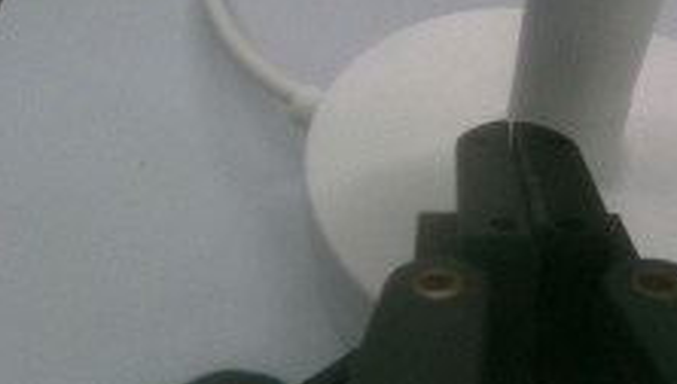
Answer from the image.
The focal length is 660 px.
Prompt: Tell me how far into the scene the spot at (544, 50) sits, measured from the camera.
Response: 106 millimetres.

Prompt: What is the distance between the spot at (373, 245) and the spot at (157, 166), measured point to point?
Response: 82 millimetres.

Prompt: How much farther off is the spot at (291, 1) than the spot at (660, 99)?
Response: 86 millimetres.

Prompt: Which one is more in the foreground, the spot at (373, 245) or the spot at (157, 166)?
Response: The spot at (373, 245).

